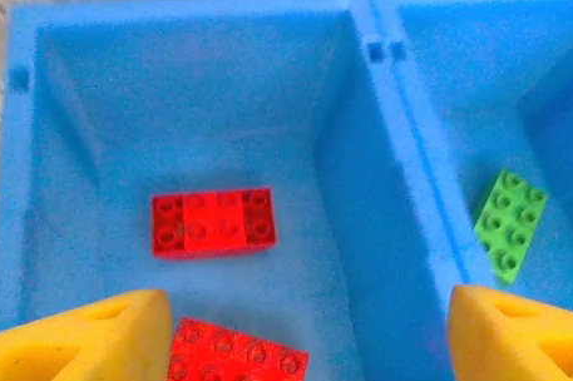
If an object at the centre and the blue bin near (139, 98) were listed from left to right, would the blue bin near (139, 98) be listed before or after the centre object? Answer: before
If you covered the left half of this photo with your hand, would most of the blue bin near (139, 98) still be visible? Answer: no
